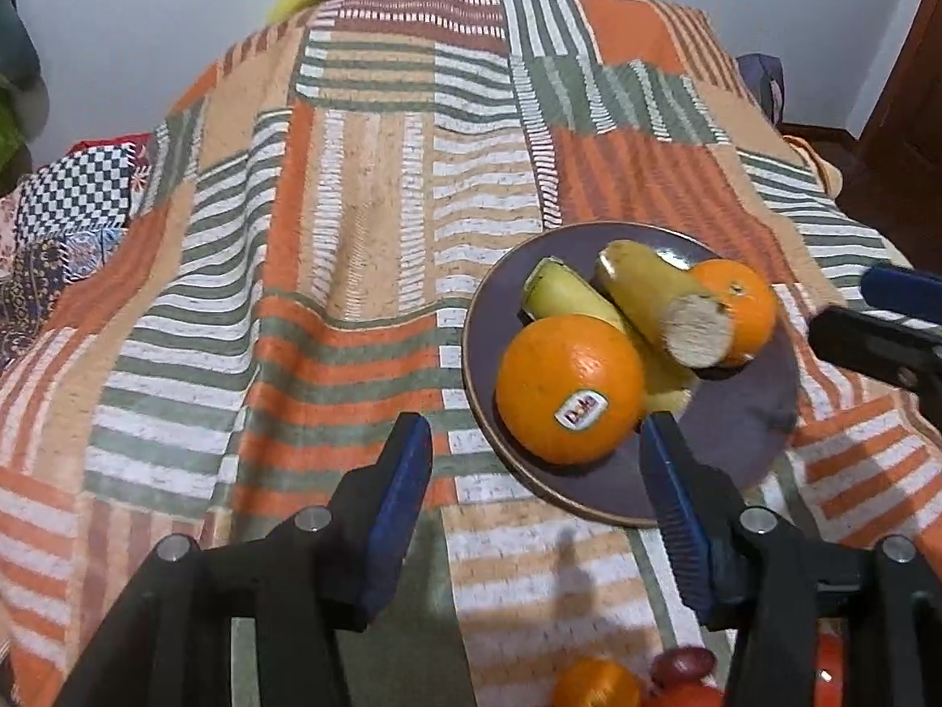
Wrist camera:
Question: What gripper opening do I need for the small orange at [570, 379]? Give it in centimetres. Tell me briefly.
Answer: Roughly 6.4 cm.

Question: What distance separates the smaller orange at [598, 694] from the dark round plate at [737, 423]? Give it in centimetres. Tell me briefly.
Answer: Estimated: 16.1 cm.

Question: what depth is the small orange at [570, 379] at
Give it in centimetres. Answer in a sentence.
Answer: The depth is 19.7 cm.

